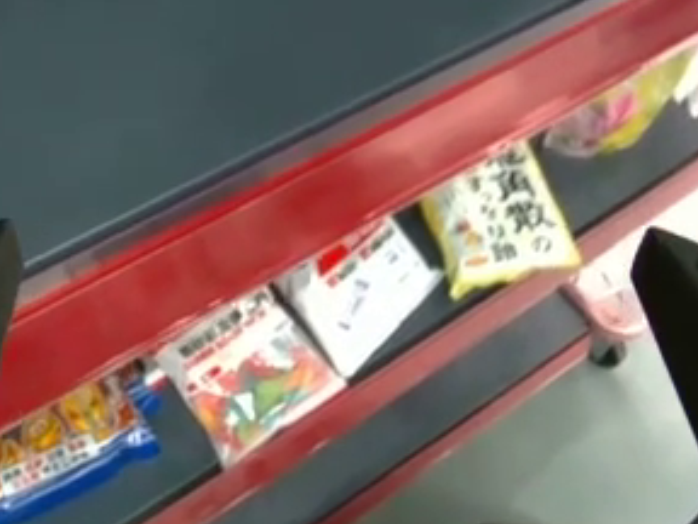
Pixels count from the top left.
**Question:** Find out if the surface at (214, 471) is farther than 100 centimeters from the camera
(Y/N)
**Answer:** N

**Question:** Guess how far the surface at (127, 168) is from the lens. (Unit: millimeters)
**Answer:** 259 millimeters

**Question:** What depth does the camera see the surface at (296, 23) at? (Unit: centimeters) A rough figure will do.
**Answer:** 30 centimeters

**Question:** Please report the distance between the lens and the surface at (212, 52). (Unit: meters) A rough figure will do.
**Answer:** 0.29 meters

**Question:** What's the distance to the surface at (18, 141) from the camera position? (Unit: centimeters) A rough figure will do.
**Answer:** 26 centimeters

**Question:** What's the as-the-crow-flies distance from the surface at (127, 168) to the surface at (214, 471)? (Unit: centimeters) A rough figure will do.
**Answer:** 41 centimeters

